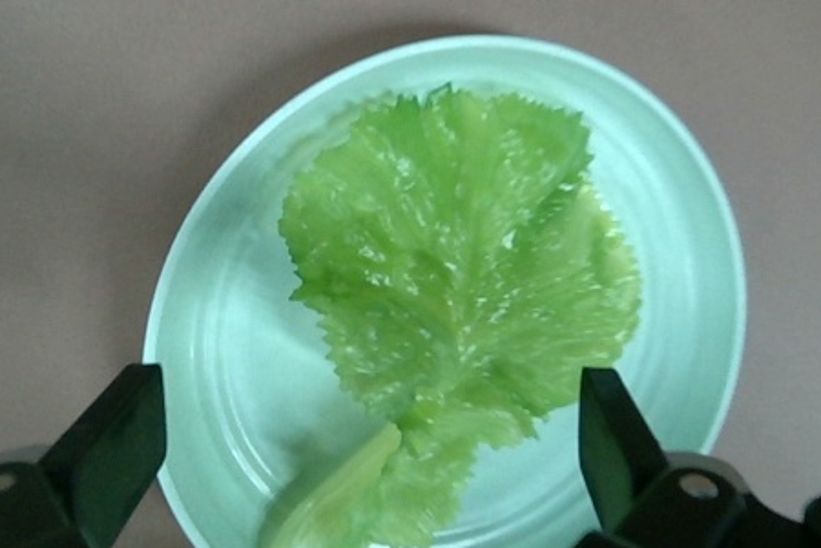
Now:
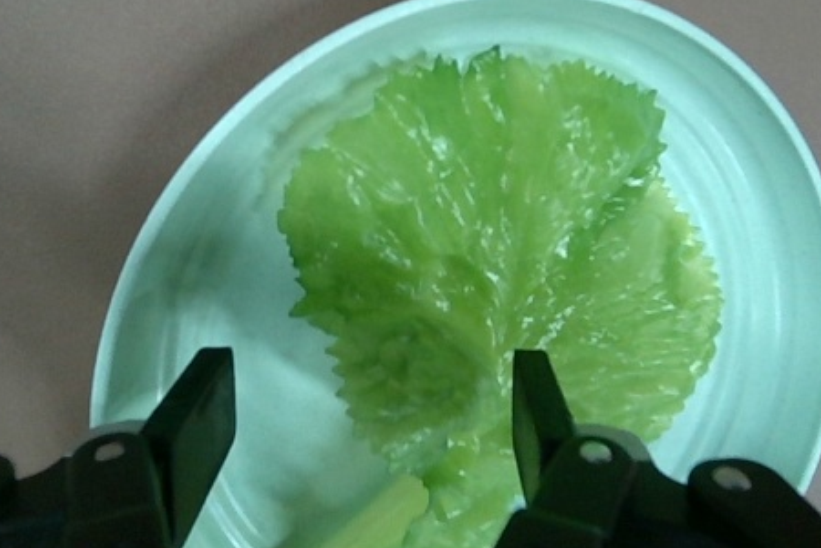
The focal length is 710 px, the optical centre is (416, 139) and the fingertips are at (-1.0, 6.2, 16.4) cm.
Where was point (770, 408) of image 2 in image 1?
[688, 367]
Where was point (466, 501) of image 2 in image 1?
[436, 445]
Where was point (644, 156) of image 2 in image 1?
[573, 165]
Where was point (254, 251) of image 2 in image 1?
[261, 251]
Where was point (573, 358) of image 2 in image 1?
[519, 330]
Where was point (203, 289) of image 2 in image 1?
[222, 282]
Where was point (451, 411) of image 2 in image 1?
[416, 370]
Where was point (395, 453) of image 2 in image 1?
[372, 401]
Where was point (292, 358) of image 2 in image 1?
[293, 333]
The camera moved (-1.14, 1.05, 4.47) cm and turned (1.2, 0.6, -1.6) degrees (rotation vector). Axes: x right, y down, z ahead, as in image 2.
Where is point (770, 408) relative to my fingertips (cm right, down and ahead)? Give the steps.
In image 1: (688, 367)
Lens distortion: small
Corrected for the turn = (688, 367) rotated by (-1.2, -0.6, 1.6) degrees = (675, 390)
Parallax in x = 675 - 770 = -95 px
Pixels from centre = 675 - 416 = 259 px
Depth = (focal length * move right - pixels from centre * move ahead) / parallax = (710 * (-1.14) - 259 * 4.47) / (-95) = (-809.4 - 1157.73) / (-95) = -1967.13 / (-95) = 20.7 cm
Right of the camera: about 10.5 cm
Down from the camera: about 7.9 cm
Offset = (right, down, depth) - fingertips = (10.5, 7.9, 20.7) - (-1.0, 6.2, 16.4) = (11.5, 1.7, 4.3) cm
Is that point where the fingertips would close? no
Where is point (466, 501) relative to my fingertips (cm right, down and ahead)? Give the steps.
In image 1: (436, 445)
Lens distortion: small
Corrected for the turn = (436, 445) rotated by (-1.2, -0.6, 1.6) degrees = (420, 463)
Parallax in x = 420 - 466 = -46 px
Pixels from centre = 420 - 416 = 4 px
Depth = (focal length * move right - pixels from centre * move ahead) / parallax = (710 * (-1.14) - 4 * 4.47) / (-46) = (-809.4 - 17.88) / (-46) = -827.28 / (-46) = 18.0 cm
Right of the camera = (x - centre x) * depth / focal length = (466 - 416) * 18.0 / 710 = 1.3 cm
Down from the camera = (y - centre y) * depth / focal length = (501 - 139) * 18.0 / 710 = 9.2 cm
Offset = (right, down, depth) - fingertips = (1.3, 9.2, 18.0) - (-1.0, 6.2, 16.4) = (2.3, 3.0, 1.6) cm
Is that point where the fingertips would close? no
